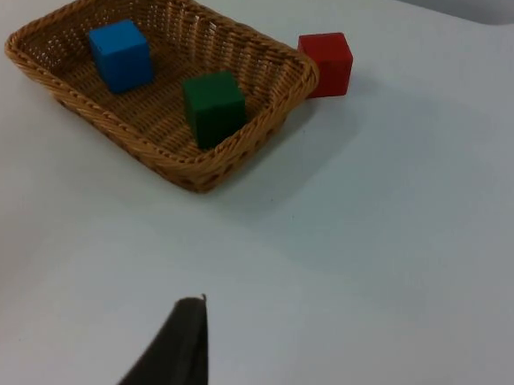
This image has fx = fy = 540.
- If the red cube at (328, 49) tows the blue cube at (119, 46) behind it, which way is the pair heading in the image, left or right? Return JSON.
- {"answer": "right"}
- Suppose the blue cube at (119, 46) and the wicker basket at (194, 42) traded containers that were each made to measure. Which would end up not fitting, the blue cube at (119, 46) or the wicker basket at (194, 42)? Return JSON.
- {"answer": "the wicker basket"}
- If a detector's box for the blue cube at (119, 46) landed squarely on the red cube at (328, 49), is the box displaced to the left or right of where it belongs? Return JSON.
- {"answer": "right"}
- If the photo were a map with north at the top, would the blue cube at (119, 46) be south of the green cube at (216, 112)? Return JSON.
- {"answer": "no"}
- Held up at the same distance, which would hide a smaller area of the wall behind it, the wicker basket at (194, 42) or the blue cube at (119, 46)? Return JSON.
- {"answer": "the blue cube"}
